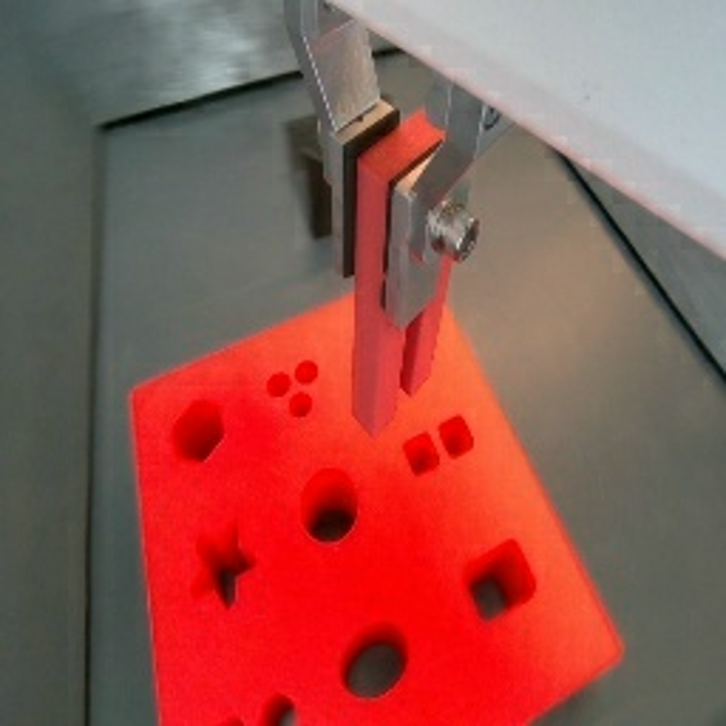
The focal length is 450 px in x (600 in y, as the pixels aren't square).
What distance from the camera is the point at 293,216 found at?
17.90 inches

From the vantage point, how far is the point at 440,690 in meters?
0.222

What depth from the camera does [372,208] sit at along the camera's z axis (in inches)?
4.86

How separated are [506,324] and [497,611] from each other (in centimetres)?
18.4

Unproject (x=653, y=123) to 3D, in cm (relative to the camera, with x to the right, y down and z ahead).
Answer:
(4.1, -2.5, 6.0)

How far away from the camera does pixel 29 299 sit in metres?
0.355

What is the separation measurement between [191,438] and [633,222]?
0.423 m

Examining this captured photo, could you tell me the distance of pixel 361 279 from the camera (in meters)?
0.140

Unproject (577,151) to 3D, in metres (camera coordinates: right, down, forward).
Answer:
(0.034, -0.025, 0.068)

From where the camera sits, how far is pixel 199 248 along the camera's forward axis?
43.9cm

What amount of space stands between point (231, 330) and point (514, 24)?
0.351 metres

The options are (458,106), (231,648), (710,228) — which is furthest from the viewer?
(231,648)

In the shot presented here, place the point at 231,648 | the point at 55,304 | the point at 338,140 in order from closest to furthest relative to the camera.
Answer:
the point at 338,140 < the point at 231,648 < the point at 55,304

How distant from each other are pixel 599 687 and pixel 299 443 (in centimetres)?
21.3

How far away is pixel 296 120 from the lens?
46.8cm

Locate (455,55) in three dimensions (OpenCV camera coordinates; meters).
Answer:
(0.017, -0.040, 0.076)

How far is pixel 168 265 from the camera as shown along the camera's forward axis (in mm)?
430

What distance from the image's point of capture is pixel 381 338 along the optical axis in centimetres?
15.0

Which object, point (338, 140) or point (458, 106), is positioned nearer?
point (458, 106)

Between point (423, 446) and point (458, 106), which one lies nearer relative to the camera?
point (458, 106)

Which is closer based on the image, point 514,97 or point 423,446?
point 514,97

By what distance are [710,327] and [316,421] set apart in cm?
33.4

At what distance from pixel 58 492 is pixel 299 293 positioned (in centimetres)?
21.9
